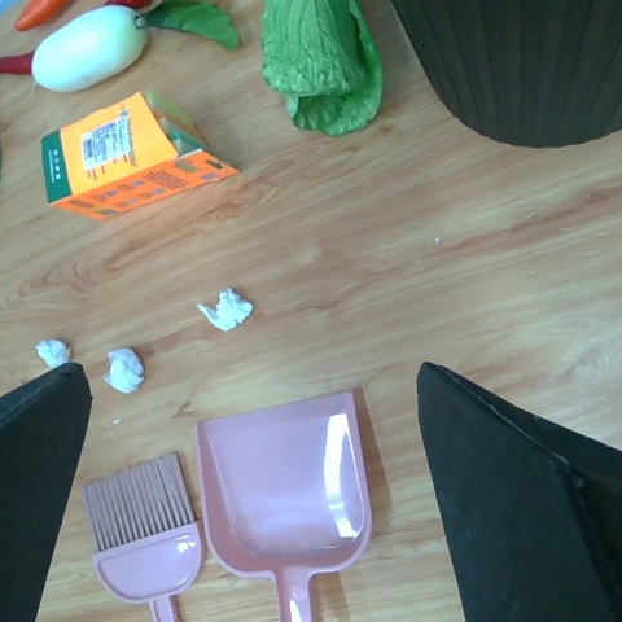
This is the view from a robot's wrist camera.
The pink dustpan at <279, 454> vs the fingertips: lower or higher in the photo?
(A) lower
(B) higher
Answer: A
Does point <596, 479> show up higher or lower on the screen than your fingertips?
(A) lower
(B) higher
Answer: A
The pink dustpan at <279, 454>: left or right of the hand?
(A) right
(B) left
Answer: A
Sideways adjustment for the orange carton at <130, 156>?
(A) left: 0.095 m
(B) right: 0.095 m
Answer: A
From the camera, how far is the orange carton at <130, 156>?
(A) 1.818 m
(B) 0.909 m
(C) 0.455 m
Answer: C
